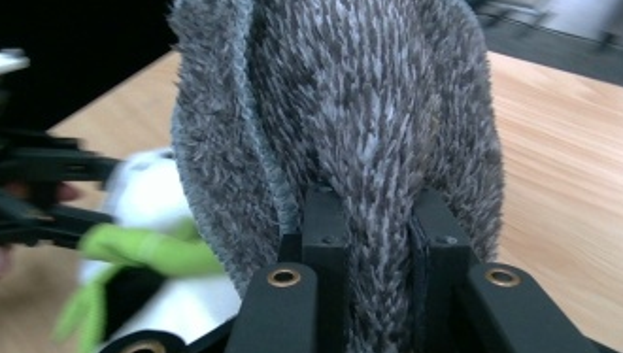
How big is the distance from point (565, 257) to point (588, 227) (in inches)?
1.17

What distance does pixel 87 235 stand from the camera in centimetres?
22.3

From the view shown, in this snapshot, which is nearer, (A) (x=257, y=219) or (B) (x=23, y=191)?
(A) (x=257, y=219)

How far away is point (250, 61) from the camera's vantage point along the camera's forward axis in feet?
0.32

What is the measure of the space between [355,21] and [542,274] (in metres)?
0.23

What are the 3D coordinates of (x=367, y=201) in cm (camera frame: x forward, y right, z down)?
(8.6, 1.2, 0.5)

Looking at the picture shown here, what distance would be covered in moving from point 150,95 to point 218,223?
43.5 cm

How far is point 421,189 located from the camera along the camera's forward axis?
0.306 feet

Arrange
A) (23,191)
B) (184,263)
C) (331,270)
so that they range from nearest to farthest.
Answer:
(331,270), (184,263), (23,191)

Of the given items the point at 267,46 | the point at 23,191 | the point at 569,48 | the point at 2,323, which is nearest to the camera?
the point at 267,46

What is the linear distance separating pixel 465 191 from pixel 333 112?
42 mm

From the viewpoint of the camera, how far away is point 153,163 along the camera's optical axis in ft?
0.82

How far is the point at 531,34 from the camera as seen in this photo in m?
1.44

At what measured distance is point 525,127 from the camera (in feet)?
1.08

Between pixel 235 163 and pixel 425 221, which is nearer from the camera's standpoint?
pixel 425 221

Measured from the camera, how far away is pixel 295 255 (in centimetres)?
8.2

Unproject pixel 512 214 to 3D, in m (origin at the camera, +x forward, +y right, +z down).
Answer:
(0.280, 0.142, 0.027)

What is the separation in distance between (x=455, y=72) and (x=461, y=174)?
0.03 m

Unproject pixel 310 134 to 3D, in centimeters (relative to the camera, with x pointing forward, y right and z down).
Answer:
(9.3, 0.0, -0.9)

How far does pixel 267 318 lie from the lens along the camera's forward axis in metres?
0.06

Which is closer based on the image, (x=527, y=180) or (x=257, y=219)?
(x=257, y=219)

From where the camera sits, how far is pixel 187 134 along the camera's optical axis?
0.11m

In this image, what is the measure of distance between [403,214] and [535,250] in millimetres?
219
